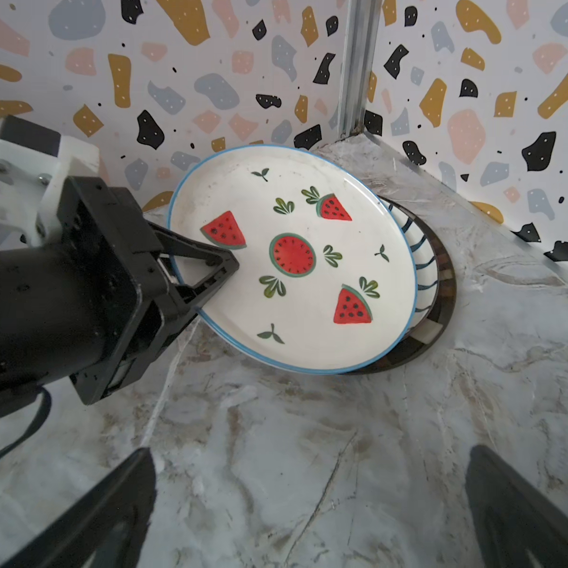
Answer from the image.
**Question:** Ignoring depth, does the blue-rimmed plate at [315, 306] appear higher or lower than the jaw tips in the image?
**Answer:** higher

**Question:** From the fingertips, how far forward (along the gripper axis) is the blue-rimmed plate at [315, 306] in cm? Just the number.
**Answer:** 15.0

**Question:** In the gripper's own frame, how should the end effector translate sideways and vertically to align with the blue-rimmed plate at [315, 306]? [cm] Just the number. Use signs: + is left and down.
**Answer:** (-0.4, 3.9)

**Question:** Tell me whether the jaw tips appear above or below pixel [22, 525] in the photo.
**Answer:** above

